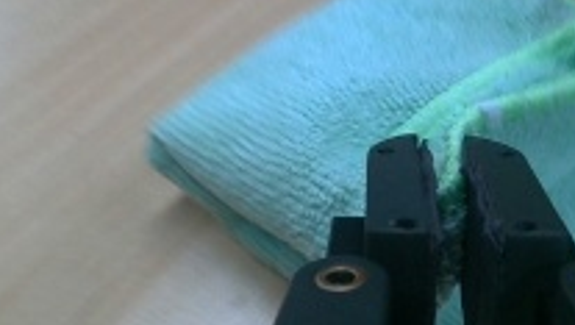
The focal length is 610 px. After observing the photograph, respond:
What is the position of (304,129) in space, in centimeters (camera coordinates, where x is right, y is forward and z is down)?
(0.4, 13.6, -0.7)

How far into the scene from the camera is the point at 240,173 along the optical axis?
131 millimetres

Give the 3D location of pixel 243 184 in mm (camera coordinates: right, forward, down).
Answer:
(-9, 130, 5)

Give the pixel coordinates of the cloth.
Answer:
(326, 129)

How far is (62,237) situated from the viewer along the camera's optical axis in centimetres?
16.2

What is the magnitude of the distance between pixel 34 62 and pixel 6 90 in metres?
0.013

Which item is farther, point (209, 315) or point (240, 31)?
point (240, 31)

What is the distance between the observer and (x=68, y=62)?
0.663ft

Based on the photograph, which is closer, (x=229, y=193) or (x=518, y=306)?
(x=518, y=306)

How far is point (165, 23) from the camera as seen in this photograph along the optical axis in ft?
0.696

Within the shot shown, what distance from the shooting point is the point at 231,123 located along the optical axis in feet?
0.454

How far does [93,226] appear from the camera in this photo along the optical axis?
16.3 cm

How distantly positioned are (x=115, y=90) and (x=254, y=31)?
0.156 ft

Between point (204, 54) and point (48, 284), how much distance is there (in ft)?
0.280

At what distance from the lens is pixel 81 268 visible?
15.6cm

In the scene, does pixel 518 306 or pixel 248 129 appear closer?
pixel 518 306

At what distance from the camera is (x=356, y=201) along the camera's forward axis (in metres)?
0.110

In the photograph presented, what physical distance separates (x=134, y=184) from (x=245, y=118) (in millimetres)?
44
